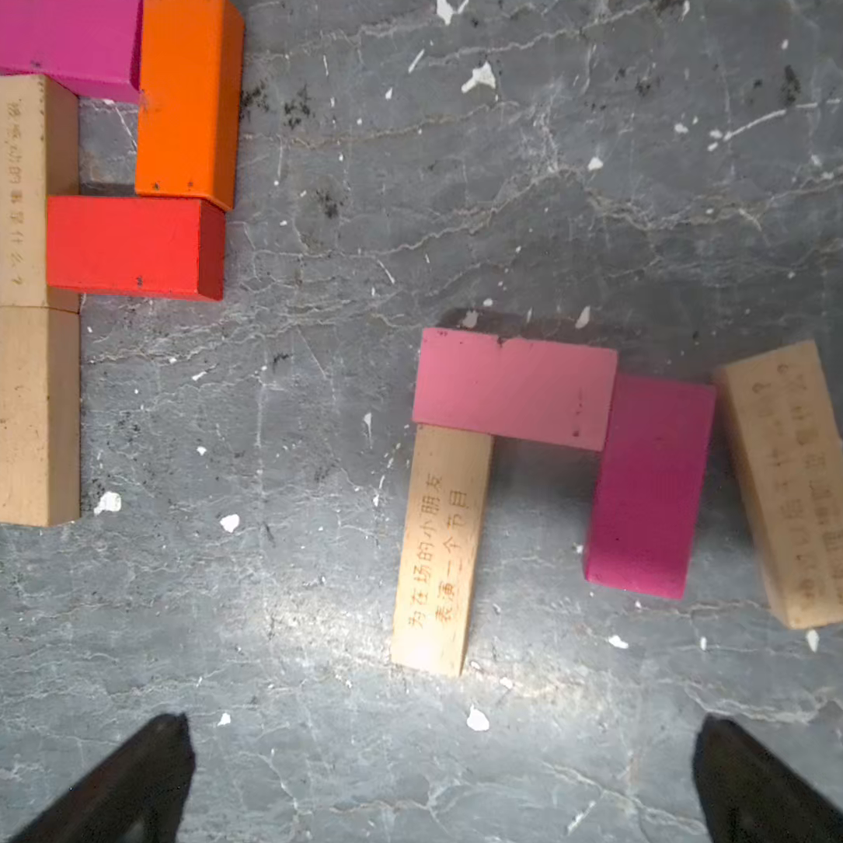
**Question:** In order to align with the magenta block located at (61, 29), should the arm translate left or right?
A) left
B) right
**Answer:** A)

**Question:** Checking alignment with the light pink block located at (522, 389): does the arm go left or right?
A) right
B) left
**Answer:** A)

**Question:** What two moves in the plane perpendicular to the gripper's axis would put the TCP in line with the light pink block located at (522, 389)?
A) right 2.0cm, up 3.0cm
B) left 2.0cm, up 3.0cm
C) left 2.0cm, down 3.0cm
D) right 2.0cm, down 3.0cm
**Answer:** A)

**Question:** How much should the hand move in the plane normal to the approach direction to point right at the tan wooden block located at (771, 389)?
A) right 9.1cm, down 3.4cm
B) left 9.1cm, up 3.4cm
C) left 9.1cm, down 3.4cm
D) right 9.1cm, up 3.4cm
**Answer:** D)

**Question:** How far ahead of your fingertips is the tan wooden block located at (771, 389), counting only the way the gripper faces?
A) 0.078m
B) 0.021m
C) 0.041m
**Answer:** A)

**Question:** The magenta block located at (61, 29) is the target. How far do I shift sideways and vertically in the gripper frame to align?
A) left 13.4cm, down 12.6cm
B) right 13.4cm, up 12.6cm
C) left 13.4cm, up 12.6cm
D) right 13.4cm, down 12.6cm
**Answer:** C)

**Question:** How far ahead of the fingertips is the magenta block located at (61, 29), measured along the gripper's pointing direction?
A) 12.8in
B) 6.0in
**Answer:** B)

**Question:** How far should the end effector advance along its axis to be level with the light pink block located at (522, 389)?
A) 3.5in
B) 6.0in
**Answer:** A)

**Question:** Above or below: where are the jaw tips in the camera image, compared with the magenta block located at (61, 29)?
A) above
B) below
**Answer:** B)

